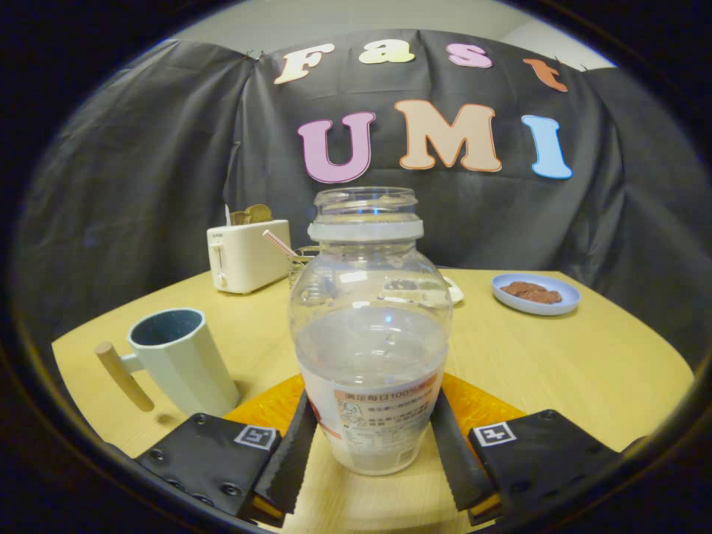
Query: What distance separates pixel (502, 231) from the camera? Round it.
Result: Approx. 0.66 m.
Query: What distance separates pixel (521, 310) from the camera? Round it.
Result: Approx. 0.34 m.
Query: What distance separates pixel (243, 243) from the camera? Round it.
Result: Approx. 0.48 m.
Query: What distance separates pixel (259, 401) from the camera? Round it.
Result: Approx. 0.10 m.
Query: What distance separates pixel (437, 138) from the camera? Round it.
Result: Approx. 0.66 m.
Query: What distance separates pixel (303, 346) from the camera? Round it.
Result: Approx. 0.09 m.
